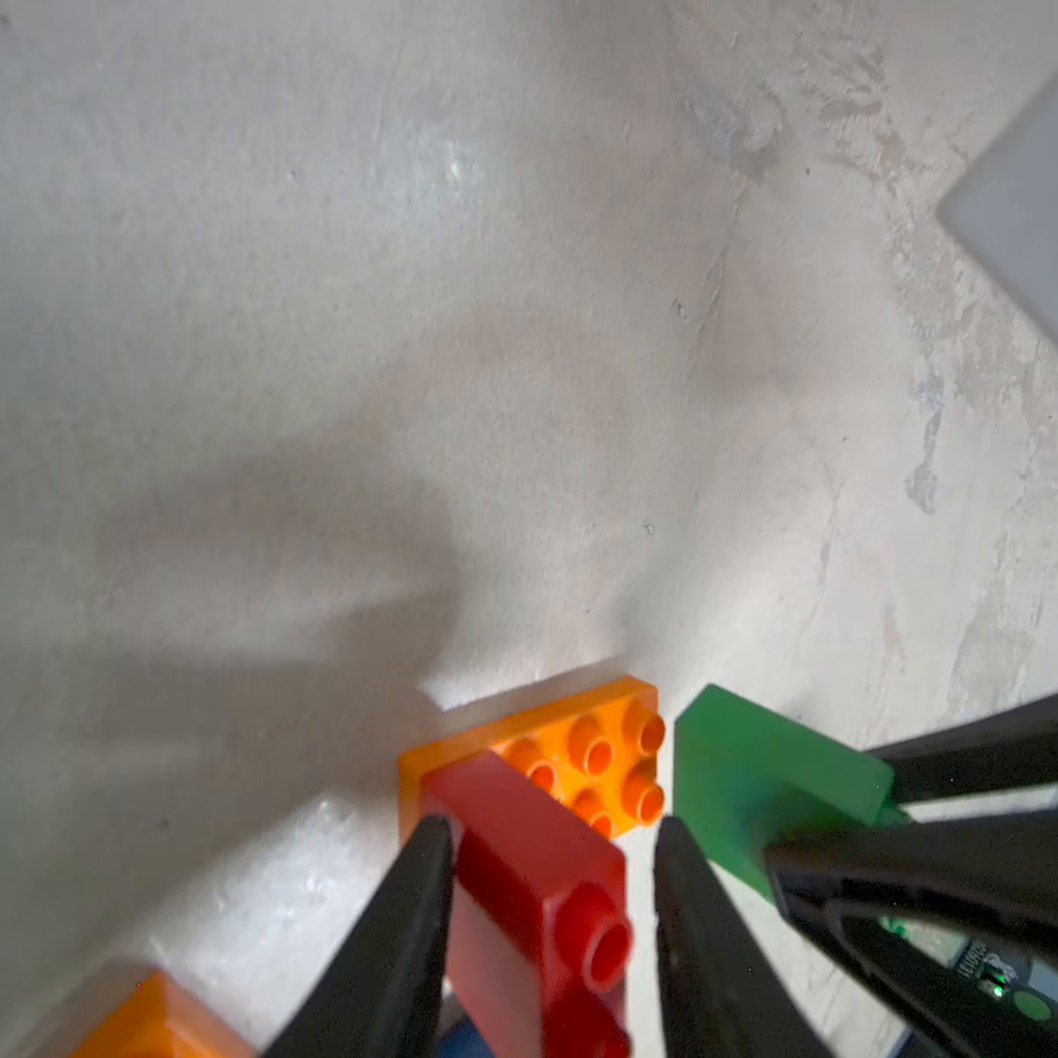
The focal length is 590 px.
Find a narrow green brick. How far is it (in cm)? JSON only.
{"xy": [763, 780], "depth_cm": 11.4}
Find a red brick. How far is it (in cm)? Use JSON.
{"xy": [537, 881], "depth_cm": 8.1}
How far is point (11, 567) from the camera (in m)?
0.08
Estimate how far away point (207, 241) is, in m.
0.09
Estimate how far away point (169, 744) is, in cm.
8.8
